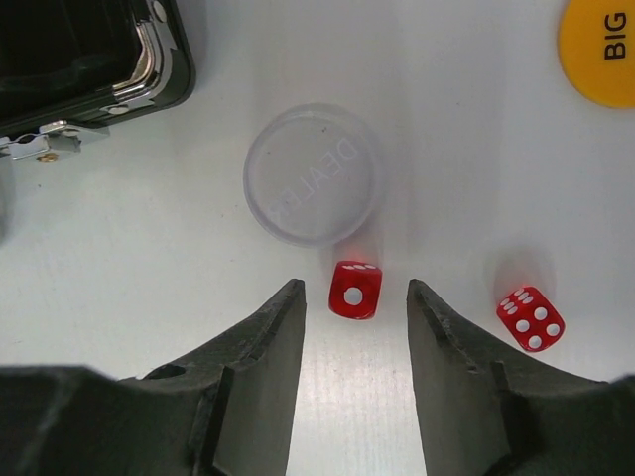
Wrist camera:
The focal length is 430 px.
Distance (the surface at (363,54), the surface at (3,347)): 193 millimeters
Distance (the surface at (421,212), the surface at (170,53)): 99 millimeters
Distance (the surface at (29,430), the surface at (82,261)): 168 millimeters
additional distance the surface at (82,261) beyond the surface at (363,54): 30 millimeters
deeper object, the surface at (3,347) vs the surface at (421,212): The surface at (3,347)
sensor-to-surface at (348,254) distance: 165 millimeters
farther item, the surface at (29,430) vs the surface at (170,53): The surface at (170,53)
